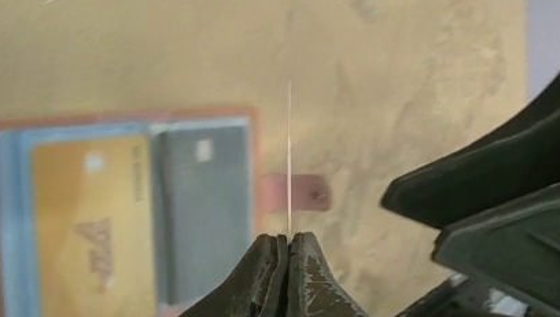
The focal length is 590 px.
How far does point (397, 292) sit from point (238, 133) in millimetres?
227

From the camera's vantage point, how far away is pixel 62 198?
24.5cm

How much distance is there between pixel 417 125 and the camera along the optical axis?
48.6cm

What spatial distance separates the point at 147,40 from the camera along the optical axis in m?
0.282

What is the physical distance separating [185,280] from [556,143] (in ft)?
0.605

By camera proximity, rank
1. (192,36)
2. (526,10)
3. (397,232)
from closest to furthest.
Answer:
(192,36) < (397,232) < (526,10)

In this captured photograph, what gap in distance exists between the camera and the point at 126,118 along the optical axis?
0.905 feet

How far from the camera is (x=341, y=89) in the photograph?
401mm

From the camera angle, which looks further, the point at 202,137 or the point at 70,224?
the point at 202,137

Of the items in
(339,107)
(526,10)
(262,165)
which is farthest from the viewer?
(526,10)

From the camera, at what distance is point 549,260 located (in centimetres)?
20.8

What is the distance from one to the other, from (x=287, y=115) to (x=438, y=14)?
22.2cm

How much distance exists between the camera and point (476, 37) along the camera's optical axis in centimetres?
57.1

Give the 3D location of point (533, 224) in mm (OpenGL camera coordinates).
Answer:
(89, -23, -201)

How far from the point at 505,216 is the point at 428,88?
1.037 ft

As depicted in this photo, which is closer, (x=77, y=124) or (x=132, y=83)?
(x=77, y=124)

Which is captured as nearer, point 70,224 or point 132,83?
point 70,224

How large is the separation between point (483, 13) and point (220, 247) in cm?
40.7

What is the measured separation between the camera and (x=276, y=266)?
0.115m

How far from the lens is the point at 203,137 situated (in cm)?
30.6

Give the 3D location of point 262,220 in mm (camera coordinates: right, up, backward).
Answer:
(-9, -36, -345)

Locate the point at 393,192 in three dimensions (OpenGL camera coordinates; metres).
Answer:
(0.045, -0.013, -0.231)

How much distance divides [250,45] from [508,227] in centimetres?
18.7
